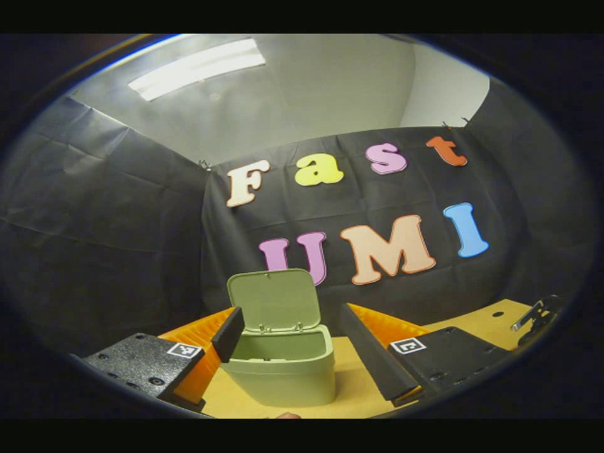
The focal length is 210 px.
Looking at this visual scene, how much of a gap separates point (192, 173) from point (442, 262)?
146.7 centimetres

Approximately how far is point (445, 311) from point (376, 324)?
2.783 feet

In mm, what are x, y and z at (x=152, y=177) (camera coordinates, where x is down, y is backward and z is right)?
(-284, -752, -735)

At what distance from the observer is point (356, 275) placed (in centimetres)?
76.1

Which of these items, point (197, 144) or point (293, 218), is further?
point (197, 144)

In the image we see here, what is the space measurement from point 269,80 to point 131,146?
1433 millimetres

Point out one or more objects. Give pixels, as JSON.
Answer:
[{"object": "pale green bin", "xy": [282, 372]}]

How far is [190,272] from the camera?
33.79 inches

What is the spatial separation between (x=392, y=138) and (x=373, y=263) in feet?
2.585

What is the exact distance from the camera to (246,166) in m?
1.172

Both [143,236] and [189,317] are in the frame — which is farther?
[189,317]

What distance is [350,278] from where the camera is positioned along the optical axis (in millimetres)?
769

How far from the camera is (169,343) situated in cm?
6.5

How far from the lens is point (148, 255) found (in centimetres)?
63.6

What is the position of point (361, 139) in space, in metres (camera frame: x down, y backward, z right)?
(-0.563, -1.010, 0.348)

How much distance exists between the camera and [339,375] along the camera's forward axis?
46.1 centimetres

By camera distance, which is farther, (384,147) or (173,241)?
(384,147)

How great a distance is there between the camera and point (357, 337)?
0.345ft
